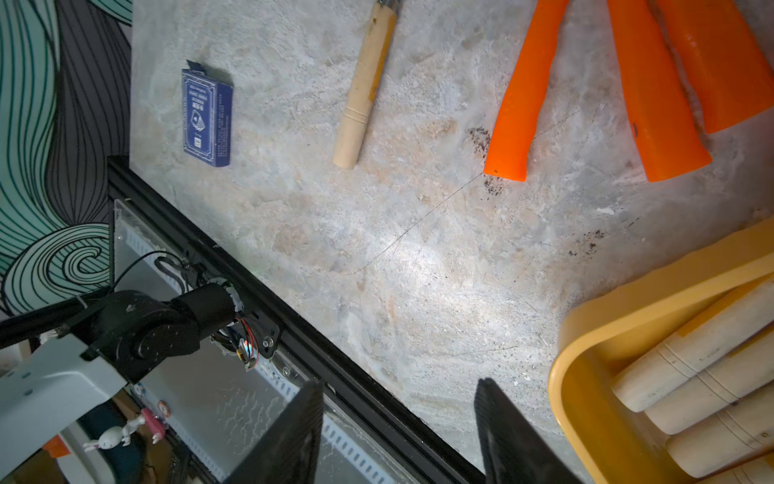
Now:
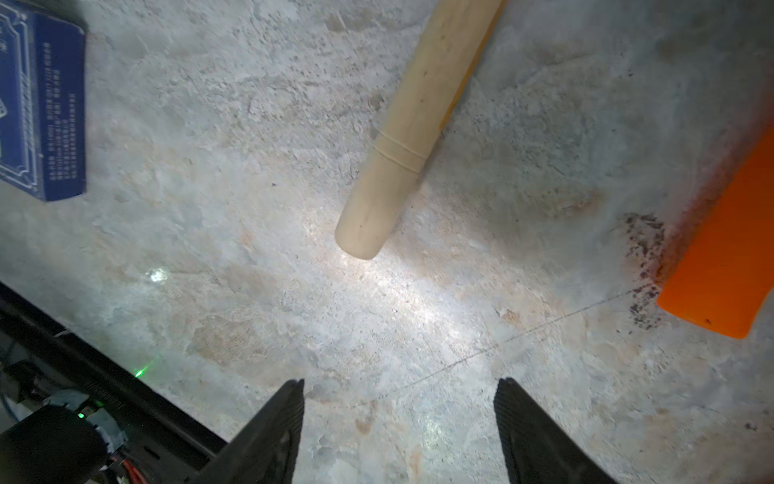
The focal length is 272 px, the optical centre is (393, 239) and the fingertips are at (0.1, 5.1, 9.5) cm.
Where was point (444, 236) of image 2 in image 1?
[386, 158]
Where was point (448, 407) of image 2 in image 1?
[403, 265]
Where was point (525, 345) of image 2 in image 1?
[435, 216]
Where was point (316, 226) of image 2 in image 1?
[328, 163]
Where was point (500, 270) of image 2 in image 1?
[415, 172]
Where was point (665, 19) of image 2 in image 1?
[462, 31]
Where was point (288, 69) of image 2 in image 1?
[311, 87]
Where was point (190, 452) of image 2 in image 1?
[273, 314]
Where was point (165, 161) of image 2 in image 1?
[263, 142]
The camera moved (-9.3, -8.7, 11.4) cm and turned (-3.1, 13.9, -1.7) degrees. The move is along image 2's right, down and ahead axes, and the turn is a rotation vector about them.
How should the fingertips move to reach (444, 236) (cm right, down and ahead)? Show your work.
Match in image 1: (386, 158)
Lens distortion: small
With the camera's turn undone = (386, 158) rotated by (3.1, -13.9, 1.7) degrees = (320, 137)
Shift in x = 320 − 444 = -124 px
Pixels from centre = 320 − 393 = -73 px
Depth = (focal length × move right − pixels from centre × move ahead) ÷ shift = (272 × (-9.3) − (-73) × 11.4) ÷ (-124) = (-2529.6 − (-832.2)) ÷ (-124) = -1697.4 ÷ (-124) = 13.7 cm
Right of the camera = (x − centre x) × depth ÷ focal length = (444 − 393) × 13.7 ÷ 272 = 2.6 cm
Down from the camera = (y − centre y) × depth ÷ focal length = (236 − 239) × 13.7 ÷ 272 = -0.2 cm
Offset = (right, down, depth) − fingertips = (2.6, -0.2, 13.7) − (0.1, 5.1, 9.5) = (2.5, -5.3, 4.2) cm
Would closing now pinch that exact spot? no
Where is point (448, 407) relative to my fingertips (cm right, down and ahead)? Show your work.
Match in image 1: (403, 265)
Lens distortion: small
With the camera's turn undone = (403, 265) rotated by (3.1, -13.9, 1.7) degrees = (336, 250)
Shift in y = 250 − 407 = -157 px
Pixels from centre = 250 − 239 = 11 px
Depth = (focal length × move down − pixels from centre × move ahead) ÷ shift = (272 × (-8.7) − 11 × 11.4) ÷ (-157) = (-2366.4 − 125.4) ÷ (-157) = -2491.8 ÷ (-157) = 15.9 cm
Right of the camera ≈ 3.2 cm
Down from the camera ≈ 9.2 cm
Offset = (right, down, depth) − fingertips = (3.2, 9.2, 15.9) − (0.1, 5.1, 9.5) = (3.1, 4.1, 6.4) cm
Would closing now pinch that exact spot? no
